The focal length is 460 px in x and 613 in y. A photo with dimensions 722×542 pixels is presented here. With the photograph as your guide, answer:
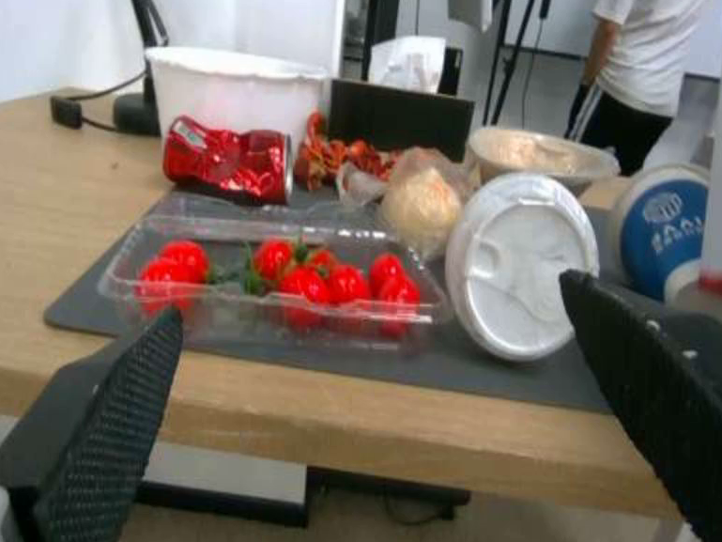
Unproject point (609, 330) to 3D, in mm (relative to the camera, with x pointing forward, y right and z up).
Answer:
(101, 54, -10)

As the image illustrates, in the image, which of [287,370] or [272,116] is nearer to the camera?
[287,370]

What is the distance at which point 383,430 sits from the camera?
8.78 inches

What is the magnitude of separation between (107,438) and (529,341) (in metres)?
0.237

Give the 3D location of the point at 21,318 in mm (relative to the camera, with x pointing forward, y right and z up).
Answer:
(242, -189, -20)

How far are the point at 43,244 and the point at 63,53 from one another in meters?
0.611

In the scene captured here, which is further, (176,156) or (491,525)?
(491,525)

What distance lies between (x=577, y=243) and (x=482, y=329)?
6.3 centimetres

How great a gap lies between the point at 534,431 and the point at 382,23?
2.659ft

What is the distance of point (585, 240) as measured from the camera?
0.259 metres

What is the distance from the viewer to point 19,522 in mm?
66

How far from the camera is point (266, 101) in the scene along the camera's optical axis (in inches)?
18.66

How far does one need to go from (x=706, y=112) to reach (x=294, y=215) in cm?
327.1

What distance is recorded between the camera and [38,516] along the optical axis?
0.064 m

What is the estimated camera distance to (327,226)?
1.308 ft

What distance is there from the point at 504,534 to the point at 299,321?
1.121 metres

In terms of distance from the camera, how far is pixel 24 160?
0.452 metres

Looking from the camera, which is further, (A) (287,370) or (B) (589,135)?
(B) (589,135)

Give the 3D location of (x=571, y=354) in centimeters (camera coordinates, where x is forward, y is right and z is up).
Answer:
(30.4, 13.7, -4.1)

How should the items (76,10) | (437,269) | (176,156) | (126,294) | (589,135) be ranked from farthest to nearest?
1. (589,135)
2. (76,10)
3. (176,156)
4. (437,269)
5. (126,294)

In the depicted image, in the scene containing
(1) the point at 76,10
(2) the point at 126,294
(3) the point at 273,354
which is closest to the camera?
(2) the point at 126,294

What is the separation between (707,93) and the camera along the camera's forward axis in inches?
109.87

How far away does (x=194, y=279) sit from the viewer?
0.272m
